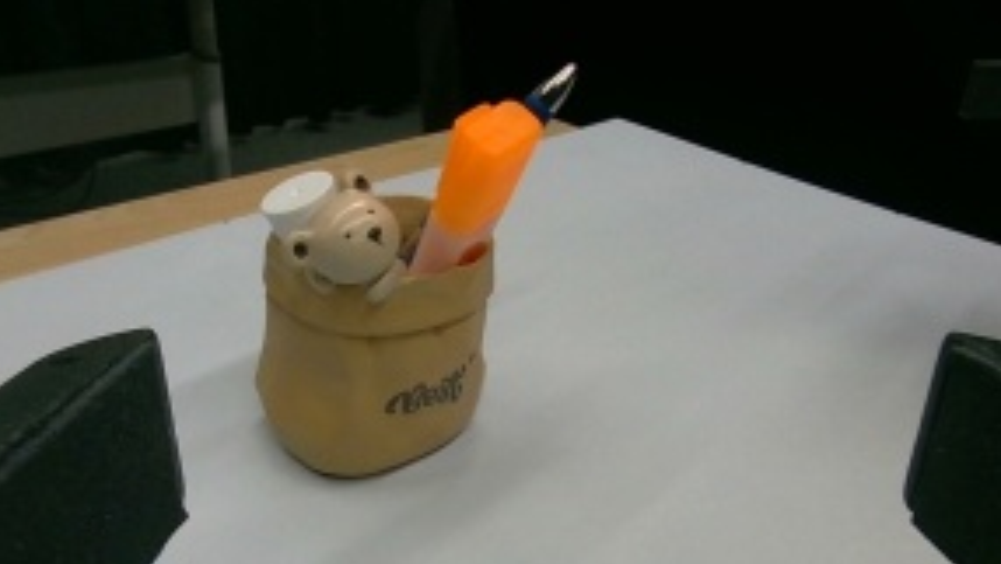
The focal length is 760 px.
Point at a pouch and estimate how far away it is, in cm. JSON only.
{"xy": [376, 376], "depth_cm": 24.8}
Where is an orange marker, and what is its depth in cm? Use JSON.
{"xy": [477, 176], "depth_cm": 21.5}
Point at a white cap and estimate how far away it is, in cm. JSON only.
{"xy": [302, 197], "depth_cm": 23.4}
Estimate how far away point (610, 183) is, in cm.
55.3
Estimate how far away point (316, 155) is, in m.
2.35
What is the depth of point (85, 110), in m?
1.57
